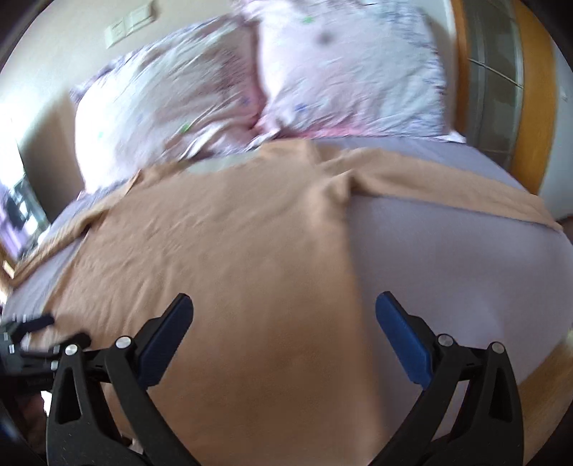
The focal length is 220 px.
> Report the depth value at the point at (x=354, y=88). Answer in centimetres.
34.7
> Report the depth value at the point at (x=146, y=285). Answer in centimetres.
19.0
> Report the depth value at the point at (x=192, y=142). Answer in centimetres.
41.6
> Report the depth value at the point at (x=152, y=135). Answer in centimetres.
38.3
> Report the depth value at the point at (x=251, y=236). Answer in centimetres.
22.6
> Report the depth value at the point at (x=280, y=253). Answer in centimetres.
20.3
